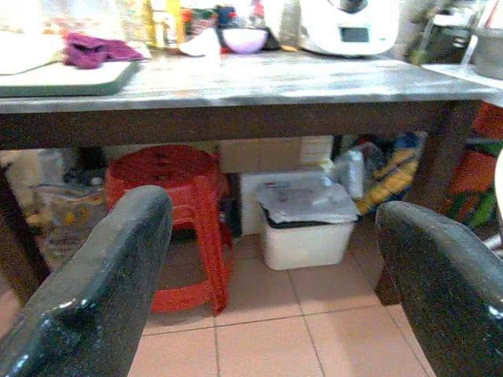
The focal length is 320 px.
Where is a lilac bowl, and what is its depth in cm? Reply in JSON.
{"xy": [244, 41], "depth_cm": 95.5}
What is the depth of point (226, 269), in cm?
102.6
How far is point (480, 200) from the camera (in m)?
1.222
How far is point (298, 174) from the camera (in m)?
1.181
